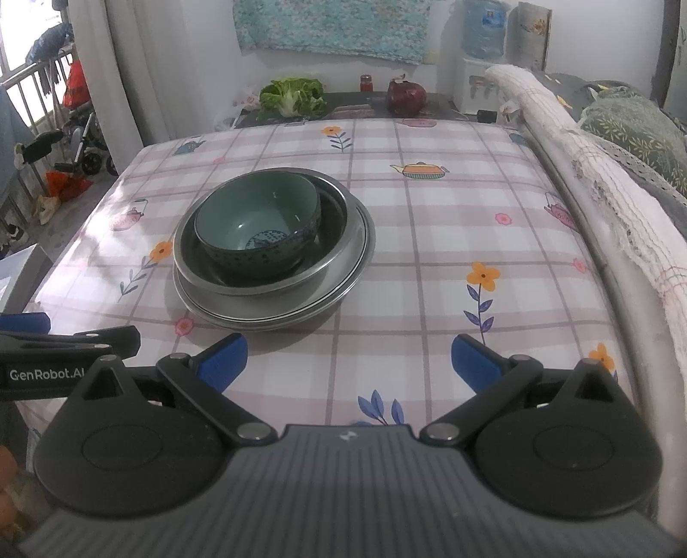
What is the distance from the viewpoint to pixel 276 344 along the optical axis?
10.20 inches

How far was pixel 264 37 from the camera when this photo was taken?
1.707 m

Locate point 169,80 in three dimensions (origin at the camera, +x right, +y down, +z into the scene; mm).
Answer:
(-993, -1001, 1371)

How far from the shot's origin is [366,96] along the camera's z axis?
81.7cm

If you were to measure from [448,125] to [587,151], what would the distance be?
261mm

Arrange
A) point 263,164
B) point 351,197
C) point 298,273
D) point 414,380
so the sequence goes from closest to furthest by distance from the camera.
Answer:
point 414,380 → point 298,273 → point 351,197 → point 263,164

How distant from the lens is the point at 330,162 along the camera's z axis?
0.457m

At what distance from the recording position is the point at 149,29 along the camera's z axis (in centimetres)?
112.0

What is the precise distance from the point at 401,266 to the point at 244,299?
15.4cm

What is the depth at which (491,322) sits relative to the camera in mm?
258

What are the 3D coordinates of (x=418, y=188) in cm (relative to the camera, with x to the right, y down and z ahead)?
(9.0, -9.2, 39.7)

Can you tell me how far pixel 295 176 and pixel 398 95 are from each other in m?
0.480

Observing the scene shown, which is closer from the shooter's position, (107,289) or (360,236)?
(360,236)

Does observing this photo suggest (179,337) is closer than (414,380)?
No

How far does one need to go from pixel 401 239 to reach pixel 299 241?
0.128 m

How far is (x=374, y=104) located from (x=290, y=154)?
0.405m

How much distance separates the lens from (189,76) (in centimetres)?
139.6

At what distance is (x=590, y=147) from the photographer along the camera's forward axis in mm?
368

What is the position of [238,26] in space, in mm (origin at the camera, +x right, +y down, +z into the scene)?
(-739, -1582, 1651)

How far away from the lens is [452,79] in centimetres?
180.8

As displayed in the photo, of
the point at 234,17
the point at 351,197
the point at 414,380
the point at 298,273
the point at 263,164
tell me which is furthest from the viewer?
the point at 234,17

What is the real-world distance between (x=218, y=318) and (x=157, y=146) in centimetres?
56.8

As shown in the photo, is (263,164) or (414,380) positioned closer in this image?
(414,380)
